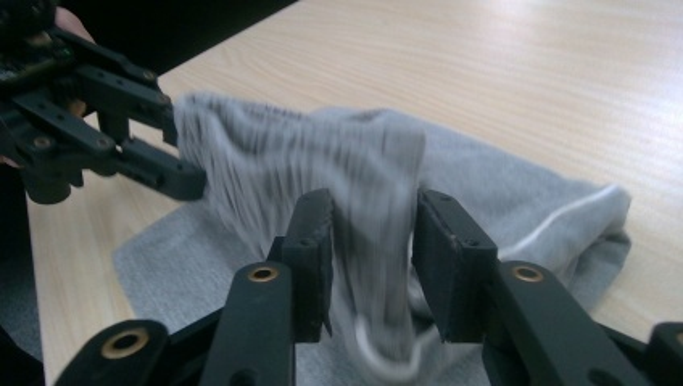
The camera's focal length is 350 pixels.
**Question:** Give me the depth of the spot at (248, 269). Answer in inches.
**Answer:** 2.7 inches

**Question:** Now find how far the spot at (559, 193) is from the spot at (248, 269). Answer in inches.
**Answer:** 7.0 inches

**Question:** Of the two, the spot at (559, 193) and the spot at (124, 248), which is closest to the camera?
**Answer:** the spot at (559, 193)

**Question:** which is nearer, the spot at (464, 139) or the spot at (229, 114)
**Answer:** the spot at (229, 114)

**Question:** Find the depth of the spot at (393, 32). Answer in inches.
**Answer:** 13.9 inches

